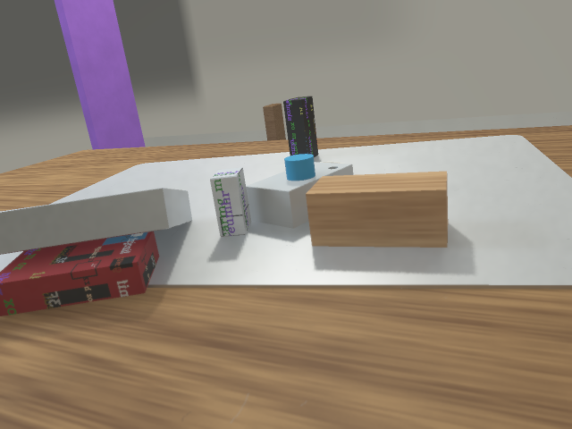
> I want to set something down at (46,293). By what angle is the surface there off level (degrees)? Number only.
90
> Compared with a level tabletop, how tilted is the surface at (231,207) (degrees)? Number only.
90
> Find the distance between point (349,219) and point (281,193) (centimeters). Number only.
8.0
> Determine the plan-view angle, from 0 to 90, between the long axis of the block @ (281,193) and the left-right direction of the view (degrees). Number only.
48
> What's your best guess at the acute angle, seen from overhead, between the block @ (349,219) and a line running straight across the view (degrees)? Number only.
18
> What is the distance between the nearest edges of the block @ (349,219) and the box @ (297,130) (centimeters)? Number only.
26.3
